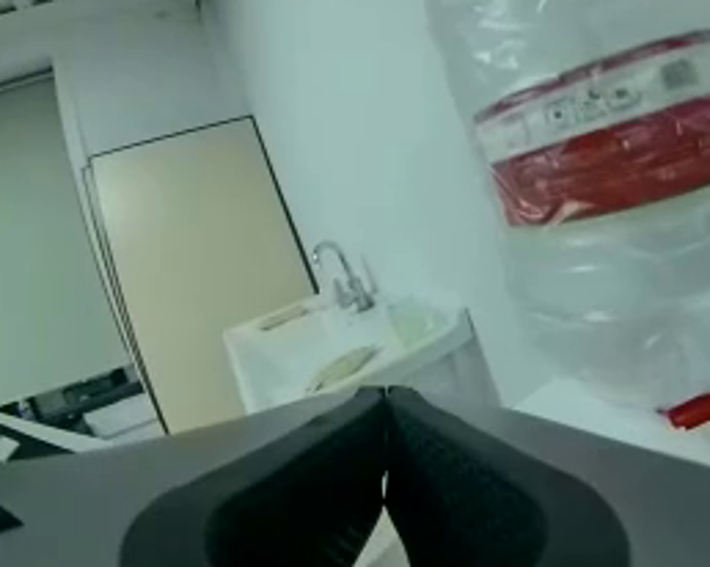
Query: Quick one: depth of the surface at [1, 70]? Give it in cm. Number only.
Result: 190.7
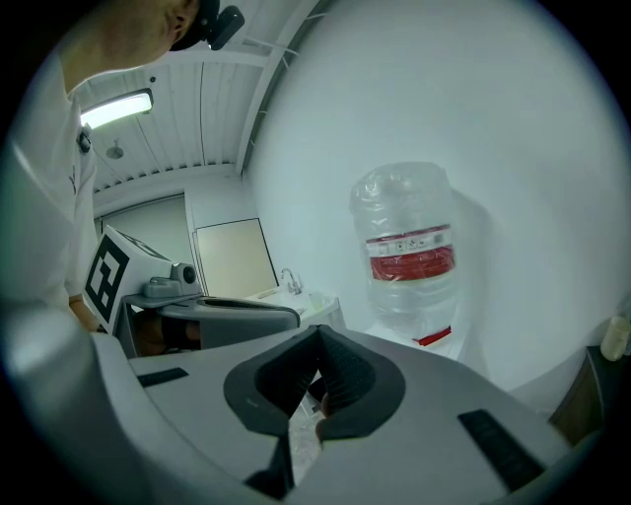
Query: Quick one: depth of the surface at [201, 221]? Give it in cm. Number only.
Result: 186.7
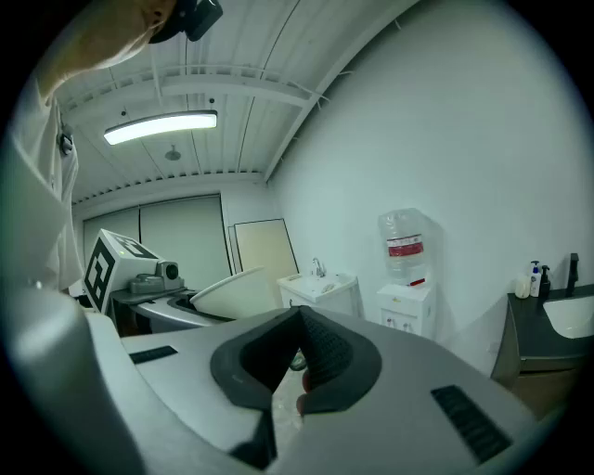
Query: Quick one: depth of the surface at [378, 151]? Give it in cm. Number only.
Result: 87.3
